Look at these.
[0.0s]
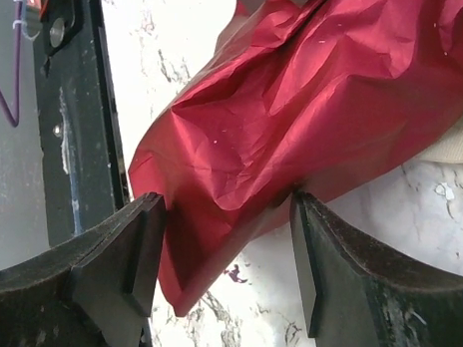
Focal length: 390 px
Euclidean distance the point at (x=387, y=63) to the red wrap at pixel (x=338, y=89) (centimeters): 1.7
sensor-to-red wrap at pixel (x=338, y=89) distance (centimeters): 11.6
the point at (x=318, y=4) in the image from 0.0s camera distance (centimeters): 12.5
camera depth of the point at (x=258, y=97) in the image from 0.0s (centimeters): 13.6
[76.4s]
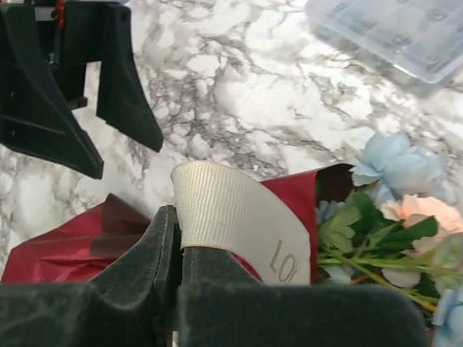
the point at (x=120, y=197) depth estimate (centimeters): 49.7
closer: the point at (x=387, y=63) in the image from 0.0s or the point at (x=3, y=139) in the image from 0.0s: point at (x=387, y=63) in the image from 0.0s
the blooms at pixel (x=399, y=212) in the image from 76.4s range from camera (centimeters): 31.8
